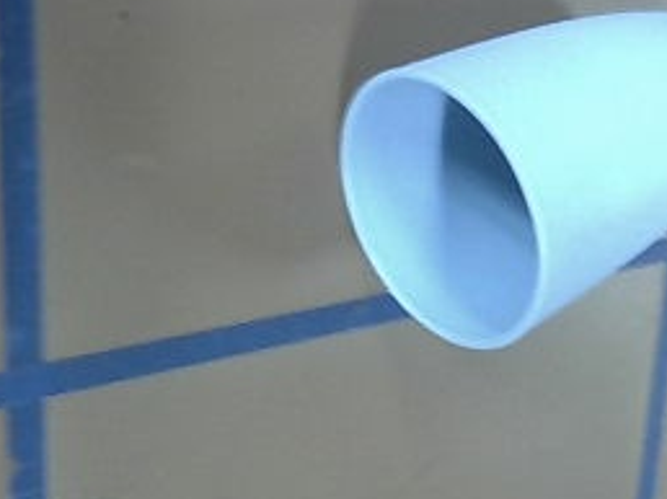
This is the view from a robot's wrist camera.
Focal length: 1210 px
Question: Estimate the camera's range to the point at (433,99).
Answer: 334 mm

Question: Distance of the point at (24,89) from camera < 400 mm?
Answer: yes

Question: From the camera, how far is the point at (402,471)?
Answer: 389 mm

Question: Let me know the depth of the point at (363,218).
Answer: 335 mm

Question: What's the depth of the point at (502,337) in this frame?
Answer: 309 mm

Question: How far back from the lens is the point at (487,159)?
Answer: 357 mm

